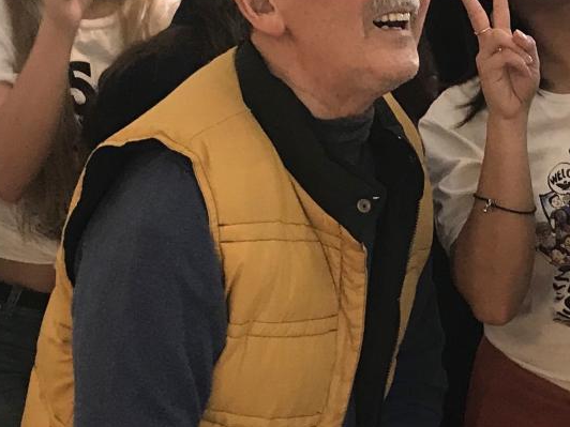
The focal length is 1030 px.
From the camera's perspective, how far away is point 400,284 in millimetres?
1299

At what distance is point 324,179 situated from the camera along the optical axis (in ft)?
3.87

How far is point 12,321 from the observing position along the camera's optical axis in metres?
1.71

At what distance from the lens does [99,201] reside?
1.17m

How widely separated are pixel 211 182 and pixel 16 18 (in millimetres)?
776

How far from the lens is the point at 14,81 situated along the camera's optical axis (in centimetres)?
170

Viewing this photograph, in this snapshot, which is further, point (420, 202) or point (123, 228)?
point (420, 202)

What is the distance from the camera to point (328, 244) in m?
1.19

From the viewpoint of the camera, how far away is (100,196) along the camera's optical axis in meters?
1.16

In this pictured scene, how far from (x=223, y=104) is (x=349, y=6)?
187 mm

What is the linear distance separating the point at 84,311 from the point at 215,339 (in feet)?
0.47

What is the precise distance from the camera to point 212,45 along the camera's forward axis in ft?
4.98

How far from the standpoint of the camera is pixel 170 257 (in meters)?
1.09

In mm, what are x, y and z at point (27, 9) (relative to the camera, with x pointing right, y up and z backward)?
(-430, 344, -1755)

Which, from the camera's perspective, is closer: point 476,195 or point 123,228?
point 123,228

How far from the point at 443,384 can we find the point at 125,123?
0.58 metres

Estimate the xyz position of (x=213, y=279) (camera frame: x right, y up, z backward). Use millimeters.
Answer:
(-75, -70, -1109)

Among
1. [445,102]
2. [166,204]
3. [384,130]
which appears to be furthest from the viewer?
[445,102]

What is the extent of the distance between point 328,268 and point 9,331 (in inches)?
28.5

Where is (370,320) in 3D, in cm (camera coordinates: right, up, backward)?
(10, -13, -126)

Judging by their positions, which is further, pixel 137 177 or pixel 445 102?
pixel 445 102

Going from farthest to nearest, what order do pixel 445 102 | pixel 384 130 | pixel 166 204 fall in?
pixel 445 102
pixel 384 130
pixel 166 204
